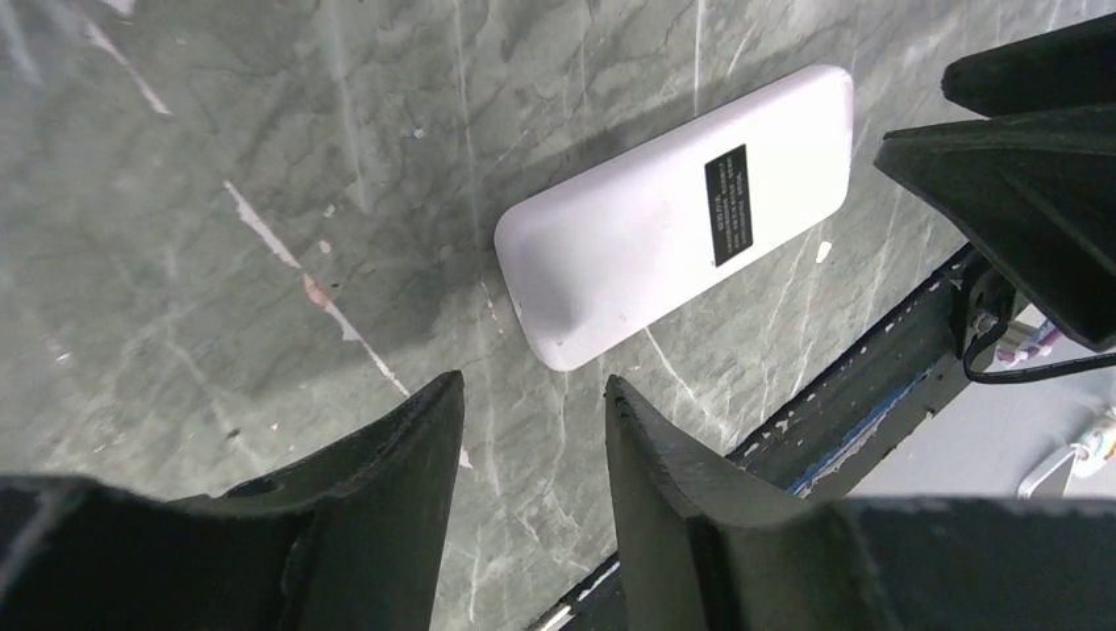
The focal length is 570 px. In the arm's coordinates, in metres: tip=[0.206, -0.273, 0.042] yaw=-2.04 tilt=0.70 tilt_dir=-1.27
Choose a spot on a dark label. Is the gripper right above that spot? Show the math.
Dark label: pixel (727, 171)
Where the gripper would land: (482, 337)
Gap right in the picture ≈ 0.073 m
Gap up in the picture ≈ 0.048 m
Picture right, in the arm's axes = (cos(yaw), sin(yaw)) = (cos(-2.04), sin(-2.04)) = (-0.452, -0.892)
Picture up, in the arm's axes = (-sin(yaw), cos(yaw)) = (0.892, -0.452)
Move = gap right * picture right + gap up * picture up = 0.073 * (-0.452, -0.892) + 0.048 * (0.892, -0.452) = (0.010, -0.087) m
Target = tip + move = (0.206, -0.273) + (0.010, -0.087) = (0.216, -0.360) m
Length of the move = sqrt(0.010^2 + (-0.087)^2) = 0.088 m
Lined up (within 0.02 m)? 0.088 >= 0.02, so no
